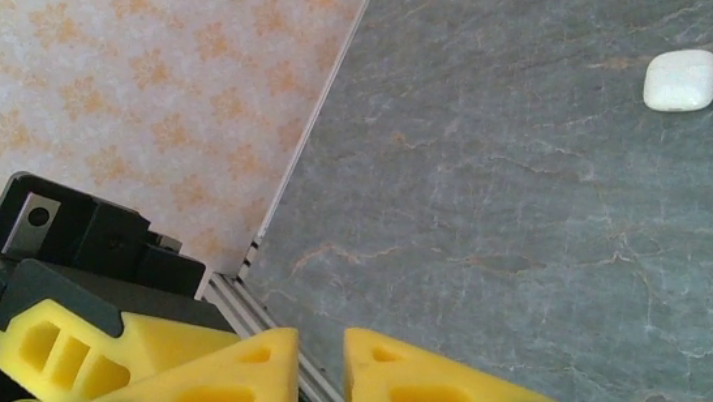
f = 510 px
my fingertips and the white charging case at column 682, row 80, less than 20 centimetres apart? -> no
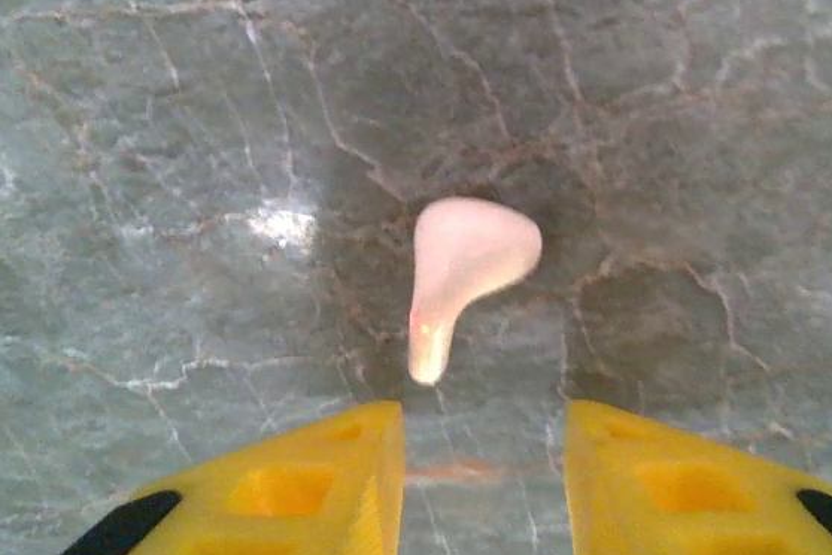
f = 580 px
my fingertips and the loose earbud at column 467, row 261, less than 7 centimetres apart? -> yes
